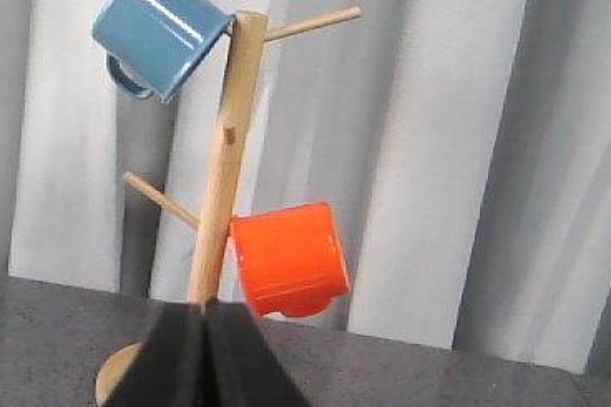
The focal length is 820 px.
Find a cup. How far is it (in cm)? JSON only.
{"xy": [156, 27], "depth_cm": 50.5}
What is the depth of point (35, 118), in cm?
71.5
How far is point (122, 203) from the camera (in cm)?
73.4
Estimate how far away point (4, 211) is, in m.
0.758
